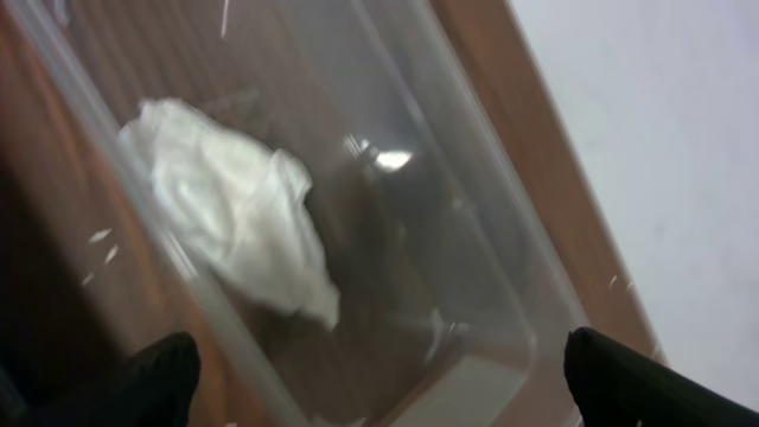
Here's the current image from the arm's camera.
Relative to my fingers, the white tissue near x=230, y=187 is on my left.
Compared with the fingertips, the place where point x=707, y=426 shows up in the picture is lower.
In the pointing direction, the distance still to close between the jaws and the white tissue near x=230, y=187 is 104 millimetres.
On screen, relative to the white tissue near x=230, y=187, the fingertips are lower.
